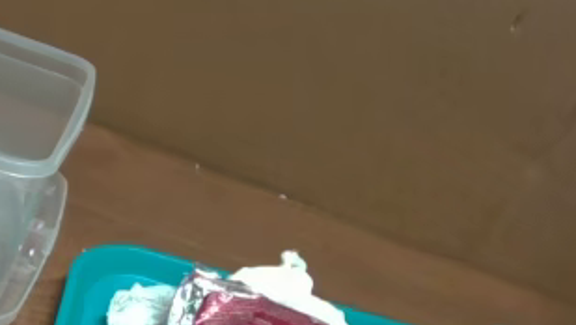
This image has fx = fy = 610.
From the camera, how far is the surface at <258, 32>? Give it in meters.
~0.576 meters
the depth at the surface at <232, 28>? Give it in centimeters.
~57.3 centimeters
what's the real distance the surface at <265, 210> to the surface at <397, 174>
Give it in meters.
~0.143 meters
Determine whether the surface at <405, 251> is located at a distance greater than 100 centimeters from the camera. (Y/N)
N
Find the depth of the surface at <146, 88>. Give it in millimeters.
~588 millimeters
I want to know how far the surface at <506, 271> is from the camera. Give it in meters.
~0.696 meters
